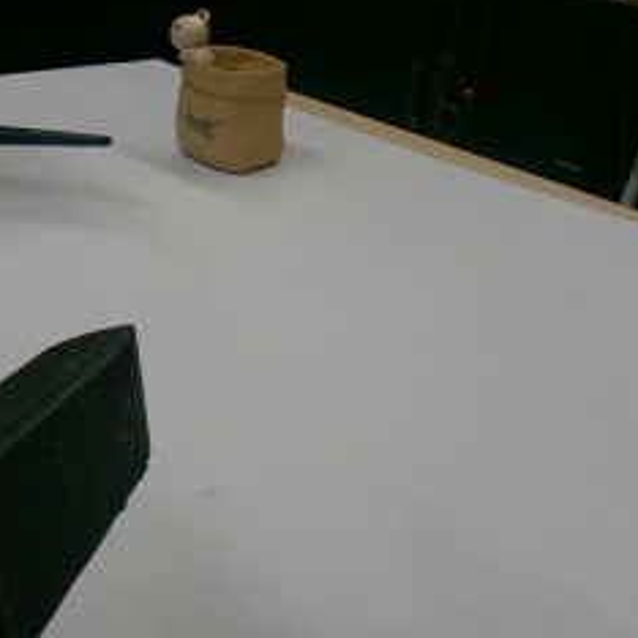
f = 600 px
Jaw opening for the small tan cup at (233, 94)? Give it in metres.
0.078 metres or so.

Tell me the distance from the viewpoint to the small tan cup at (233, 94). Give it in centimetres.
41.7 centimetres from the camera.

